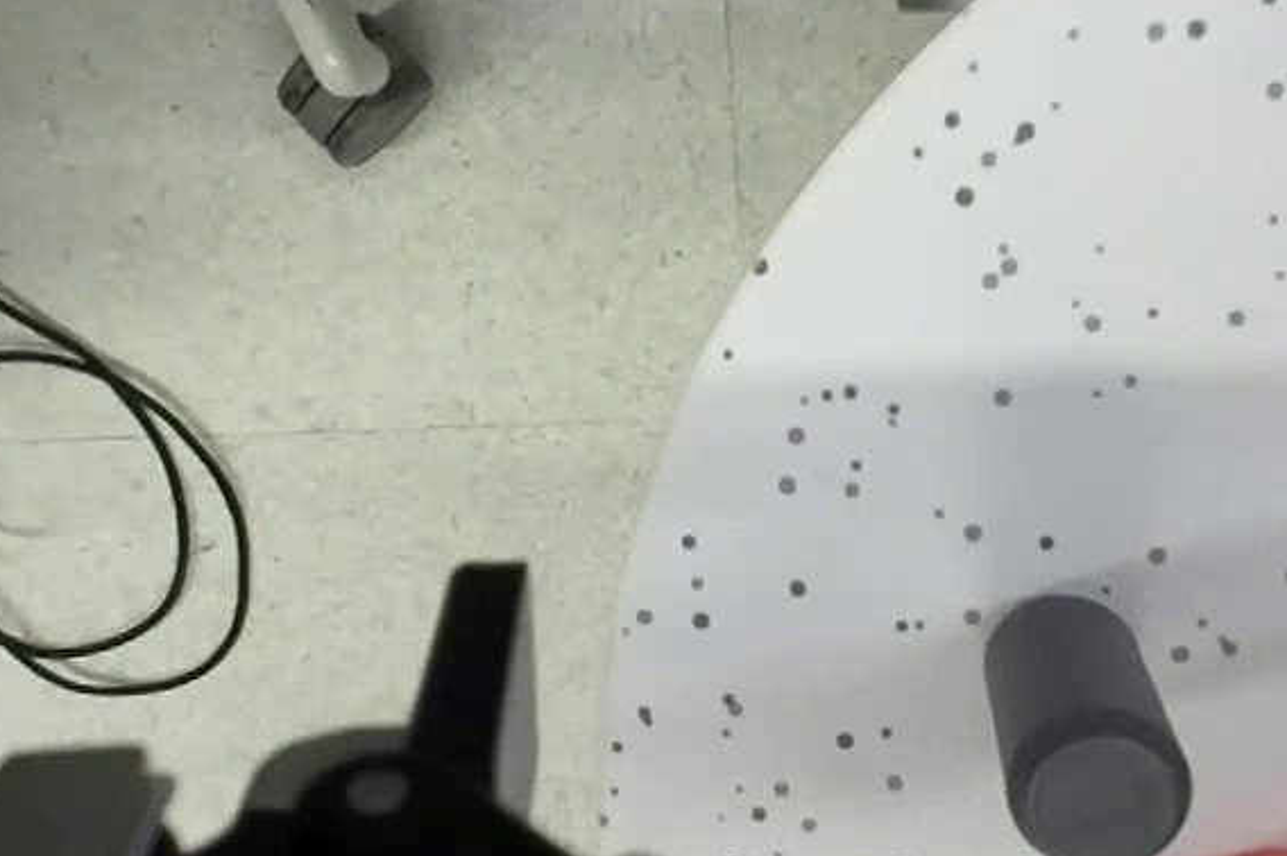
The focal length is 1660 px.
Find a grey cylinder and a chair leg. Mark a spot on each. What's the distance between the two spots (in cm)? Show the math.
Grey cylinder: at (1097, 775), depth ~ 25.2 cm
Chair leg: at (352, 91), depth ~ 79.1 cm
Offset across the image ~ 31.1 cm
Depth offset = 79.1 - 25.2 = 53.9 cm
Total distance = sqrt(offset across the image**2 + depth offset**2) = sqrt(31.1**2 + 53.9**2) = 62.2 cm
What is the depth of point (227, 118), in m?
0.890
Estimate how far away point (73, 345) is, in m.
0.937
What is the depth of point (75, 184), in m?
0.911
